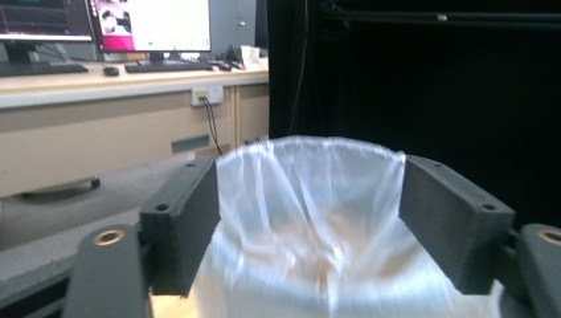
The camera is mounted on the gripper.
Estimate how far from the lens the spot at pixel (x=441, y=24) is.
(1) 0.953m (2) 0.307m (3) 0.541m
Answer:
1
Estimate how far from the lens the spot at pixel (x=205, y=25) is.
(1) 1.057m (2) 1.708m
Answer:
2
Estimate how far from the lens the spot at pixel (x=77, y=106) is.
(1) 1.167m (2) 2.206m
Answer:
1
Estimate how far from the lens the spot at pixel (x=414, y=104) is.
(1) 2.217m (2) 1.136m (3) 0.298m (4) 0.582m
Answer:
2
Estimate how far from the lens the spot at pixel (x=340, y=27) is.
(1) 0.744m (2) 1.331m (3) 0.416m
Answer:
2
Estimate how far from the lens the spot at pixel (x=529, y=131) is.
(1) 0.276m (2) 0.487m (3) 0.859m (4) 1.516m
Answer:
3
